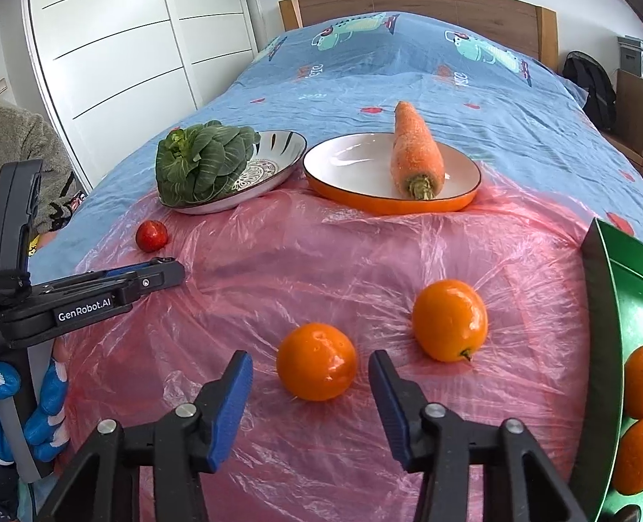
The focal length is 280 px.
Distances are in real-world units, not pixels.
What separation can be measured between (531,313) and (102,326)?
29.8 centimetres

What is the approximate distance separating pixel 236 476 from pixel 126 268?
0.560 ft

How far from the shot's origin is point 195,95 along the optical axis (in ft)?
3.79

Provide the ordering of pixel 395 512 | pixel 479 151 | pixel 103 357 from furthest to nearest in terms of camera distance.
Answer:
pixel 479 151 > pixel 103 357 > pixel 395 512

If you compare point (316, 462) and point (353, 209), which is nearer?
point (316, 462)

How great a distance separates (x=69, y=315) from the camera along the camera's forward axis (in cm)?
9.7

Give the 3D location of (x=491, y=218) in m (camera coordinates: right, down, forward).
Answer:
(0.126, -0.034, 0.182)

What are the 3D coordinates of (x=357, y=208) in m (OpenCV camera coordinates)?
(0.026, -0.038, 0.200)

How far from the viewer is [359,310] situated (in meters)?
0.15

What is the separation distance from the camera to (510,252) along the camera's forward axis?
0.16 m

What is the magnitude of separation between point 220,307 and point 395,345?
0.364 feet

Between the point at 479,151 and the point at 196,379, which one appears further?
the point at 479,151

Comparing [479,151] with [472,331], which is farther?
[479,151]

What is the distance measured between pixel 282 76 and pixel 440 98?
0.68 m

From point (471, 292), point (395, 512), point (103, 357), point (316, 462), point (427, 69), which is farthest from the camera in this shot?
point (427, 69)

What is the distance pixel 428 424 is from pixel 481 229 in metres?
0.15

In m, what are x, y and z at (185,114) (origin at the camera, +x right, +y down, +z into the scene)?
(-0.655, -0.738, 1.142)

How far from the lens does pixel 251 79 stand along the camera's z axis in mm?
975

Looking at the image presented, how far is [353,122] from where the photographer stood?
1.338ft

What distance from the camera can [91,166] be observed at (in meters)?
0.78

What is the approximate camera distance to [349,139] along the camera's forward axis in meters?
0.31

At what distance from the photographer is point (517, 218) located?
0.18m

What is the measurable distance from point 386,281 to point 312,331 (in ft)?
0.20
